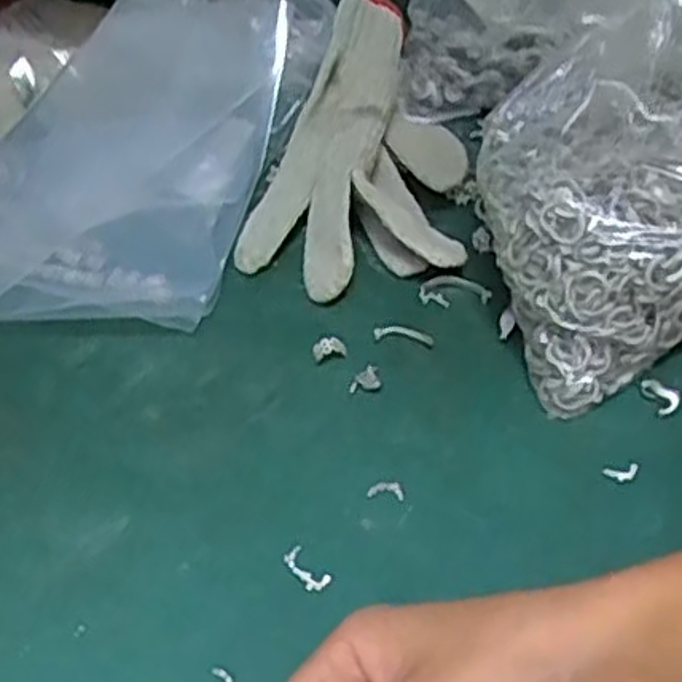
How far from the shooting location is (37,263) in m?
0.519

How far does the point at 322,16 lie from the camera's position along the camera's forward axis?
1.852ft

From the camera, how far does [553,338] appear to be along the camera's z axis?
417 mm

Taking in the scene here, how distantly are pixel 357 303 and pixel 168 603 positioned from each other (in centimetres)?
18.3

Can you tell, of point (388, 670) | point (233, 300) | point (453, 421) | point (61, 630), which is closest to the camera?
point (388, 670)

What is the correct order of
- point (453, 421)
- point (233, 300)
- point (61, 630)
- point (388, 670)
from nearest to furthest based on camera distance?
point (388, 670), point (61, 630), point (453, 421), point (233, 300)

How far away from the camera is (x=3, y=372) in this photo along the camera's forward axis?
1.561 feet

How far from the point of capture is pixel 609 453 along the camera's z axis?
0.402 meters

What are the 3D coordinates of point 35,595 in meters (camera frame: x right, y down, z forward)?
(-0.129, 0.108, 0.393)

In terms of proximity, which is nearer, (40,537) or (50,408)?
(40,537)

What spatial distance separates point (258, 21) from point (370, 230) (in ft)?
0.478

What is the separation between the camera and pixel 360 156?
1.633ft

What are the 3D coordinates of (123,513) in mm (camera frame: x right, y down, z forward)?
(-97, 77, 415)

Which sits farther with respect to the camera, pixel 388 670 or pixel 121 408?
pixel 121 408

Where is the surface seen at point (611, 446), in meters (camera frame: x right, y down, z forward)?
(0.119, 0.047, 0.404)

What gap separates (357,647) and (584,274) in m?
0.193

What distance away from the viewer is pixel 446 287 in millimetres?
480

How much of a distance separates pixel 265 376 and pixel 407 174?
14.6 cm

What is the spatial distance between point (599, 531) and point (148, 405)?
22.0 cm

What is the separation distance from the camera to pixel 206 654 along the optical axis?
362 millimetres

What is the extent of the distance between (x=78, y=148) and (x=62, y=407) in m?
0.185

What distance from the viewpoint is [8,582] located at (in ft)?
1.306

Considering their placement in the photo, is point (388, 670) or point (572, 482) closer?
point (388, 670)
